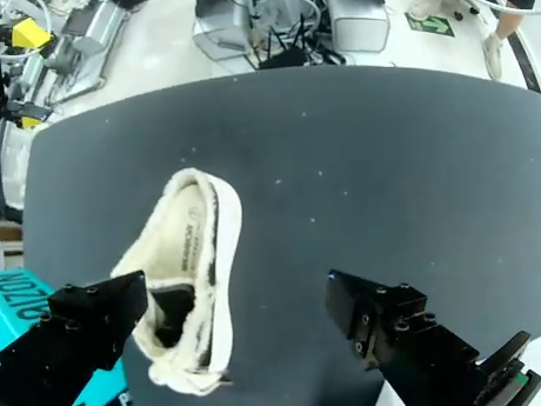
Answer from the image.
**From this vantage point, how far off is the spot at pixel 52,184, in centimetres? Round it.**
Approx. 36 cm

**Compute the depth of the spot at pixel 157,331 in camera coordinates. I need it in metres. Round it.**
Approx. 0.21 m

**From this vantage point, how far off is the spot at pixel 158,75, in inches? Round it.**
Approx. 48 in

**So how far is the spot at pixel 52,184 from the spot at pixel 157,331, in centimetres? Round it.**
Approx. 40 cm

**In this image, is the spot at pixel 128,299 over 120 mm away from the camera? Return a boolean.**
False

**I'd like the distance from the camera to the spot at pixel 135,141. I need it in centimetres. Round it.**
Approx. 31 cm

